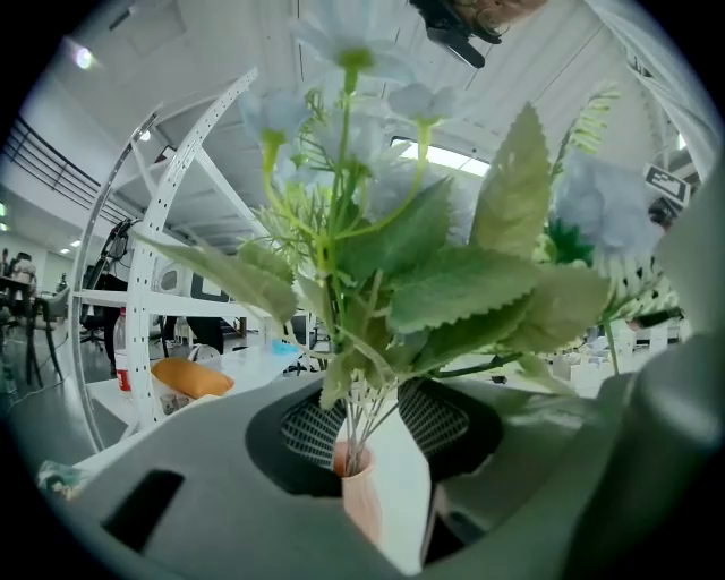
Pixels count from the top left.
1. Now determine: the spot at 256,192 or the spot at 438,141, which is farther from the camera?
spot at 438,141
2. Tell me the distance between the camera and the spot at 433,137. Use centimetres. Number only.
148.0
3. Looking at this photo, would you say the spot at 227,225 is nearer to the camera than the spot at 408,137?
Yes
